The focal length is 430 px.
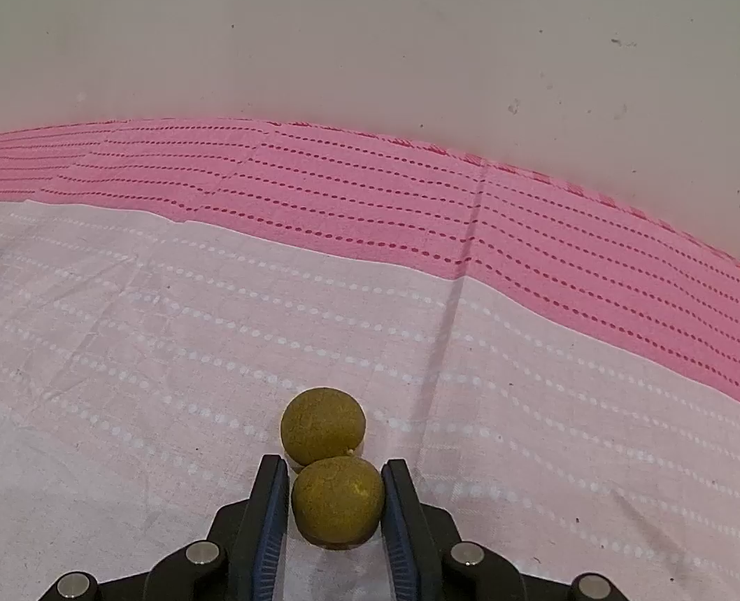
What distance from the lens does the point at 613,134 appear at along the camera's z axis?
256 millimetres

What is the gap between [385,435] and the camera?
134 millimetres

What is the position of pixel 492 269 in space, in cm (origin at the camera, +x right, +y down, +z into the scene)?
(5.8, -1.6, 20.1)

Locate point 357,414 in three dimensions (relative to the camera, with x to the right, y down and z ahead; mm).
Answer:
(-3, 32, 119)

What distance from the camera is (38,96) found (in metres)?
0.336

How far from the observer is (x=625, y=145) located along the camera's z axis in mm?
258

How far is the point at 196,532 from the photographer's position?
103 millimetres

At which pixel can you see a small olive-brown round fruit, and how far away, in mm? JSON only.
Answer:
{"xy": [336, 499], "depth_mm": 98}

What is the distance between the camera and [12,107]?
0.349m

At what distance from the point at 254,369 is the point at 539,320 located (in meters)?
0.122

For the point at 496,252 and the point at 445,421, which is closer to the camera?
the point at 445,421

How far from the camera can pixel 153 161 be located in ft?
0.879

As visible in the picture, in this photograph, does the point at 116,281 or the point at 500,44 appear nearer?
the point at 116,281

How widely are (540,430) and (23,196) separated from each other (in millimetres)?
359

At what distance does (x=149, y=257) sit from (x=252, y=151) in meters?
0.120

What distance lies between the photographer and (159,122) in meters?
0.320

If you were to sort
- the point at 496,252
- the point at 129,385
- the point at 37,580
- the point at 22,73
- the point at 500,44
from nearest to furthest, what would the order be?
the point at 37,580, the point at 129,385, the point at 496,252, the point at 500,44, the point at 22,73

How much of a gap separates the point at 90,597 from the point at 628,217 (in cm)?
33.4
